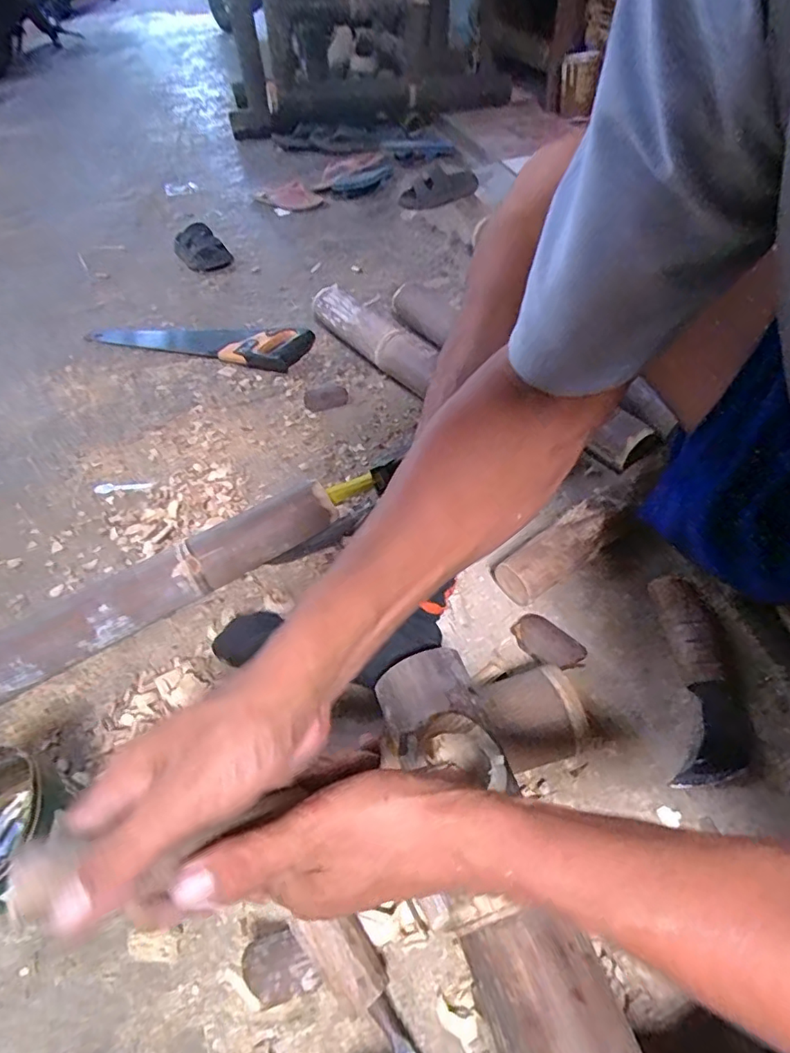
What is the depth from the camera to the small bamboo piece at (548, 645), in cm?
57.8
